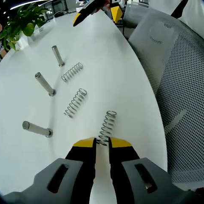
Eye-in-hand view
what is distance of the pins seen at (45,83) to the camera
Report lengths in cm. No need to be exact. 13 centimeters.
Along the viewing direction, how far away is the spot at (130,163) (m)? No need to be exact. 0.06 meters.
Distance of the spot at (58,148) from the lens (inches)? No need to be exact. 5 inches.
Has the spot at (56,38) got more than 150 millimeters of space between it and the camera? Yes.
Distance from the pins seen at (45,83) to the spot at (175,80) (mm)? 250 millimeters.
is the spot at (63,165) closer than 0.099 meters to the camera Yes.
